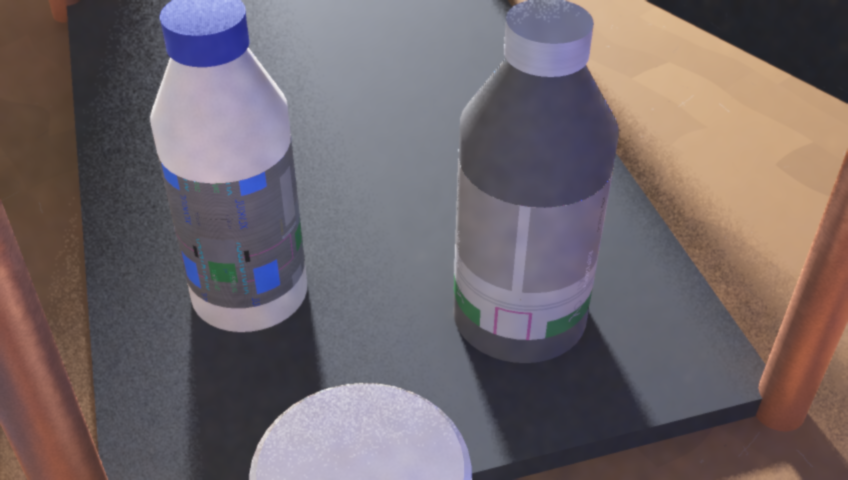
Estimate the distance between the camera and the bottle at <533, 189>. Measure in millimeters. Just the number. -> 352
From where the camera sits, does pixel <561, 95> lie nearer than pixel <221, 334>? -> Yes
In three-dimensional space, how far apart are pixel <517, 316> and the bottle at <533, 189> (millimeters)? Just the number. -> 67
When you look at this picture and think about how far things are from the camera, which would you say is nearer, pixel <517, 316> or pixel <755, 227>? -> pixel <517, 316>
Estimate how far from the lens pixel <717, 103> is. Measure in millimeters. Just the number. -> 576
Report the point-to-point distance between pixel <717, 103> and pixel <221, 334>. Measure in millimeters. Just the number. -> 321
